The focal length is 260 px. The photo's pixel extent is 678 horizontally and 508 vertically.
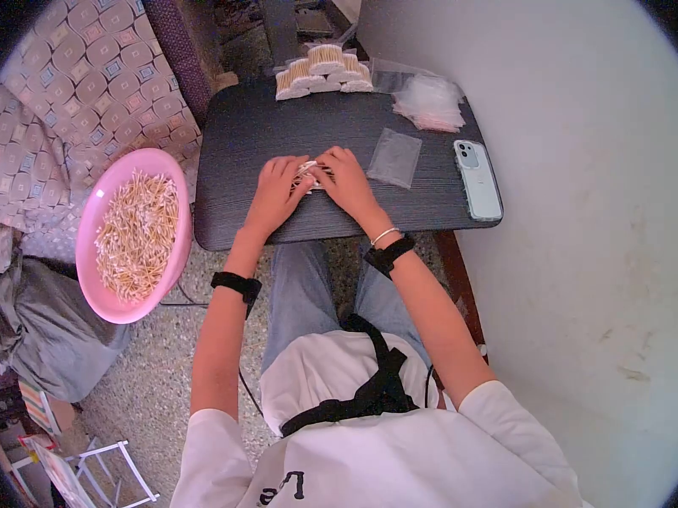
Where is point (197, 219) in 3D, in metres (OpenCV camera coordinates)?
(-0.284, -0.072, 0.465)

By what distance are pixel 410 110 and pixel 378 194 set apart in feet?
0.689

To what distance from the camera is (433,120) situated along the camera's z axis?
0.448m

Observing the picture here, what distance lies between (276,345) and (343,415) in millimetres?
210

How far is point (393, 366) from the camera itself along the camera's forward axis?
1.293 feet

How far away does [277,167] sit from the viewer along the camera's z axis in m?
0.385

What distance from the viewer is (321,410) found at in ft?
1.130

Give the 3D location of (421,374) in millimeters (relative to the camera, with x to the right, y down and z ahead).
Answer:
(145, 213, 407)

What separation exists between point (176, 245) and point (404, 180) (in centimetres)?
39.5

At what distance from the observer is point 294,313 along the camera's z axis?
0.519 metres

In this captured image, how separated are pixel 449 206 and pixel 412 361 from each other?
27.9 centimetres

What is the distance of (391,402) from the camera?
0.334m

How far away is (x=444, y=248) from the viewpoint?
0.861 meters

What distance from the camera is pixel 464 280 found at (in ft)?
2.643

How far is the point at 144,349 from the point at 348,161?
106.0 cm

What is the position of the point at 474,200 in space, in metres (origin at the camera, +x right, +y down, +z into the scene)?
(0.248, -0.101, 0.424)

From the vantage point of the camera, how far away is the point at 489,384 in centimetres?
23.1

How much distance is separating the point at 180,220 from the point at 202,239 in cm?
9.7
